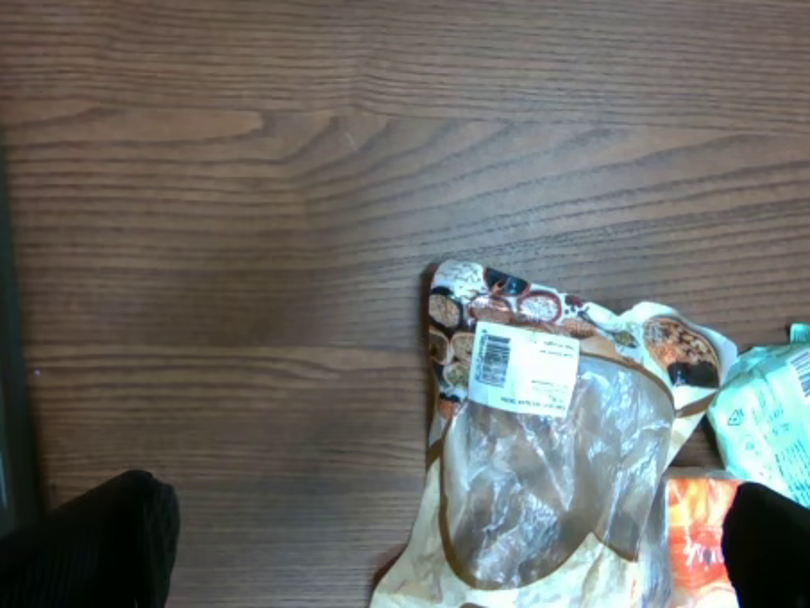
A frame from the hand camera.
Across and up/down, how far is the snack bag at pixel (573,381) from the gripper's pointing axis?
The sideways and vertical offset from the gripper's axis to the snack bag at pixel (573,381) is 0.06 m to the right and 0.08 m down.
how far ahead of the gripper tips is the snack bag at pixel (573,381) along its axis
Along where the gripper points, the separation between its tips and the snack bag at pixel (573,381) is 0.16 m.
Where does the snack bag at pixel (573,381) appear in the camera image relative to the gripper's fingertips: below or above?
The snack bag at pixel (573,381) appears above the gripper's fingertips in the camera image.
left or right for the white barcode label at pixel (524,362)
In the photo, the white barcode label at pixel (524,362) is found to the right of the gripper.
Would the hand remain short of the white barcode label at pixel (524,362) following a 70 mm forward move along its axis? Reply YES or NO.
YES
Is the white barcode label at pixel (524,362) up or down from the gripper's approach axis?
In the gripper's frame, pointing straight at the white barcode label at pixel (524,362) requires the gripper to move down.
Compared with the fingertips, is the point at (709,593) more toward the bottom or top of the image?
The point at (709,593) is closer to the bottom edge than the fingertips.
